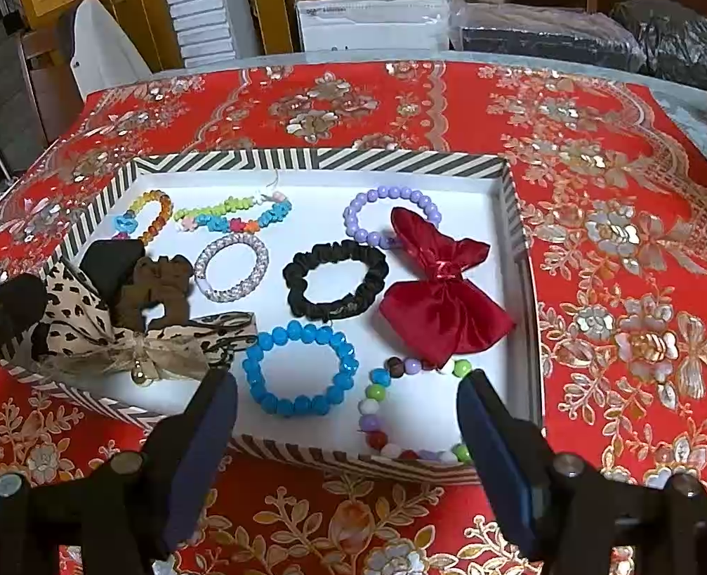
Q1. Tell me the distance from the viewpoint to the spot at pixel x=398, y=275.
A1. Relative to the camera, the spot at pixel x=398, y=275 sits at a depth of 278 mm.

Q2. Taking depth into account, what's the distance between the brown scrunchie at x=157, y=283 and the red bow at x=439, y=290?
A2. Measured point to point, the brown scrunchie at x=157, y=283 and the red bow at x=439, y=290 are 181 mm apart.

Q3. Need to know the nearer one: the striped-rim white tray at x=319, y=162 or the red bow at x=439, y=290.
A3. Depth-wise, of the striped-rim white tray at x=319, y=162 and the red bow at x=439, y=290, the nearer is the red bow.

